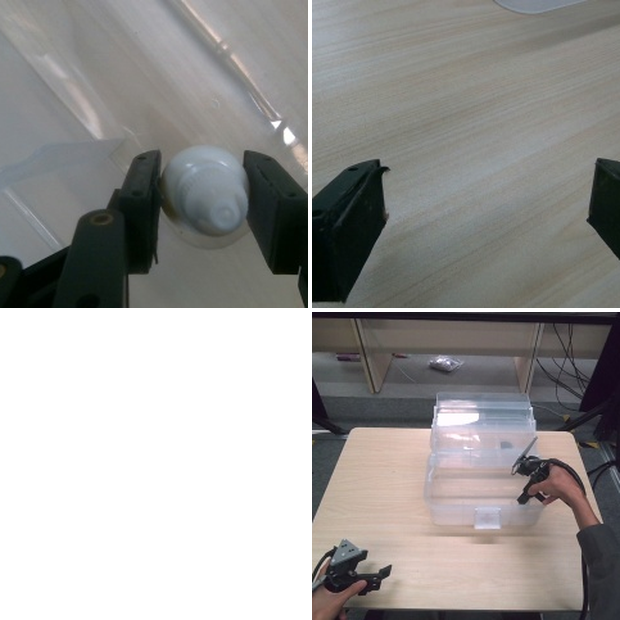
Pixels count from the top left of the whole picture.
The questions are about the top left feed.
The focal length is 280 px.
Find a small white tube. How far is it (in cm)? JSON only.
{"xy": [206, 198], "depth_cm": 7.8}
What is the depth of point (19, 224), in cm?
18.3
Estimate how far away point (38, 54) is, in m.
0.170
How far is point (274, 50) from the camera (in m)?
0.162
